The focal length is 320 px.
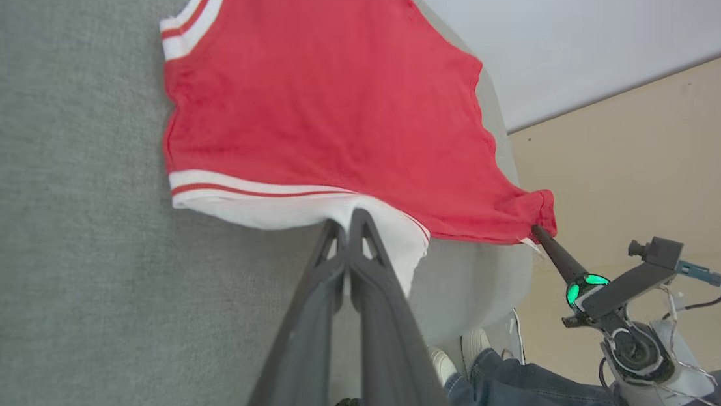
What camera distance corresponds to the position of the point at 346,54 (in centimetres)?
25.0

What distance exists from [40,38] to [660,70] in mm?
1500

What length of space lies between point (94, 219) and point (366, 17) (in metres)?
0.263

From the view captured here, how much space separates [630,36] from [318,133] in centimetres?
108.2

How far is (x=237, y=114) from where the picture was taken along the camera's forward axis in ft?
0.565

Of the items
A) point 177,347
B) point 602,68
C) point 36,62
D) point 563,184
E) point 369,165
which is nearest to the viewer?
point 36,62

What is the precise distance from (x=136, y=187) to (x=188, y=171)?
0.023 m

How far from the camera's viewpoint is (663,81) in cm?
109.6

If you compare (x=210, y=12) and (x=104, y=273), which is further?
(x=210, y=12)

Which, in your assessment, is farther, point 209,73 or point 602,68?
point 602,68

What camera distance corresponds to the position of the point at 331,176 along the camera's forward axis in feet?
0.725

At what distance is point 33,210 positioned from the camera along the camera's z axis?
109 millimetres

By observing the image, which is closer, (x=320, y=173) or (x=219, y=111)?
(x=219, y=111)

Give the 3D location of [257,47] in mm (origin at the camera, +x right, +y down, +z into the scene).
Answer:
(-63, -95, 184)

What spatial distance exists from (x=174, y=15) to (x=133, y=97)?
5.0 cm

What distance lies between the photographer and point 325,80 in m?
0.227

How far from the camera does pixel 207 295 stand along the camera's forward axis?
0.157 m

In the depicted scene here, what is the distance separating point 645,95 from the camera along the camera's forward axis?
112.9cm

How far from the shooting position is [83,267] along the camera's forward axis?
0.121 m

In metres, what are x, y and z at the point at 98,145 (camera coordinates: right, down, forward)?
(-0.110, -0.024, 0.124)

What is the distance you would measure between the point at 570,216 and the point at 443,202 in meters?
1.203

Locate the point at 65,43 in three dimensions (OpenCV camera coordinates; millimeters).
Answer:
(-120, -65, 115)

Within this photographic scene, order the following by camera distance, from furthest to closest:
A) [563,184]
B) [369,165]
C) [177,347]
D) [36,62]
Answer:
[563,184] > [369,165] > [177,347] > [36,62]
